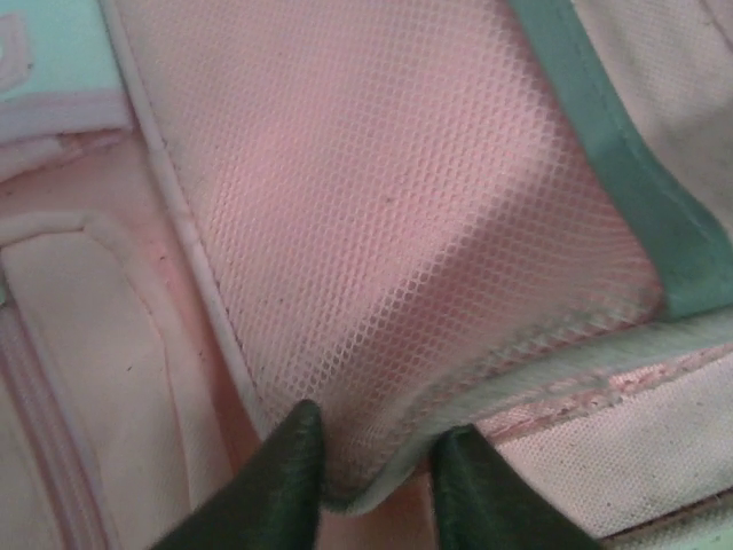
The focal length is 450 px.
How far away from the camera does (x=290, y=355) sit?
11.3 centimetres

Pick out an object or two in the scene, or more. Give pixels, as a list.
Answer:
- pink mesh pocket (389, 229)

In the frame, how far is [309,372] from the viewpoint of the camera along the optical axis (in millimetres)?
111

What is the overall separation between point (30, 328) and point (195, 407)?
5.1 centimetres

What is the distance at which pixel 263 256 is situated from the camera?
0.117 meters

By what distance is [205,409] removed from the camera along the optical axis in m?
0.119

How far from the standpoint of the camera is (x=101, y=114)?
12.7 cm

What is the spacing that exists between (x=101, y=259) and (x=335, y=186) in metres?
0.070

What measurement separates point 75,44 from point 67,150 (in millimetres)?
32

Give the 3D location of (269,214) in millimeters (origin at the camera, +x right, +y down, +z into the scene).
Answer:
(-25, -16, 118)

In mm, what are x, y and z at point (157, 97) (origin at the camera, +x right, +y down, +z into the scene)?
(-59, -50, 127)

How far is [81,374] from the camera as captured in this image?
121mm

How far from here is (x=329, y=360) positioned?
4.32 inches

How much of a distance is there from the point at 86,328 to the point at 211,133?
0.063 m

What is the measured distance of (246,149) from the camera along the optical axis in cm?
12.1
